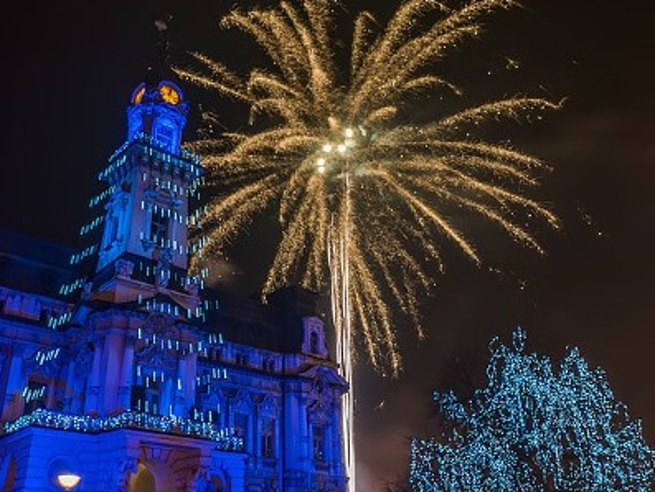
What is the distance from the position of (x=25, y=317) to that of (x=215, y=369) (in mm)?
11921

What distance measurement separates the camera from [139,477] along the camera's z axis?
30.1 metres

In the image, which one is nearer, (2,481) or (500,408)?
(2,481)

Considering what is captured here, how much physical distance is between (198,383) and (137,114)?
16.9 metres

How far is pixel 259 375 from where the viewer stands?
137 feet

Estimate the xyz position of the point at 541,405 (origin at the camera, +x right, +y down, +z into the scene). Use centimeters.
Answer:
(1062, 799, 3285)

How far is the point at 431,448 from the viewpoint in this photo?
38.9 meters

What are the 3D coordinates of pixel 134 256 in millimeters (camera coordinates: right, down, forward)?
(-10386, 607, 33424)

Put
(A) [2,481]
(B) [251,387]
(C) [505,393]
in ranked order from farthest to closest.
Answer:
1. (B) [251,387]
2. (C) [505,393]
3. (A) [2,481]

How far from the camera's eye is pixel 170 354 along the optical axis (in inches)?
1277

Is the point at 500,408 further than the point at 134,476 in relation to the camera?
Yes

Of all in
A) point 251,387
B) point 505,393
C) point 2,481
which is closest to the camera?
point 2,481

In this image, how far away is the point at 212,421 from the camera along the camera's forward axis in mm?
38790

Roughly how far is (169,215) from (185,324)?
6741mm

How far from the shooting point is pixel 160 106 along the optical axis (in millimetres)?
38832

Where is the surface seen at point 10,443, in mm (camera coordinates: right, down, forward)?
(-14171, 8807, 27781)

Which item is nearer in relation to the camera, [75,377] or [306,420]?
[75,377]

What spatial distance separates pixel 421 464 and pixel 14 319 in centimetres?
2570

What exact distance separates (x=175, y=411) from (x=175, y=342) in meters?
3.46

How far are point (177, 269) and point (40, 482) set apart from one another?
12.8m

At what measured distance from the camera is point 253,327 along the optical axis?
146 feet

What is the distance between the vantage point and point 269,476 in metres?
39.3

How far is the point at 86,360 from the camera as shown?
31.8 m
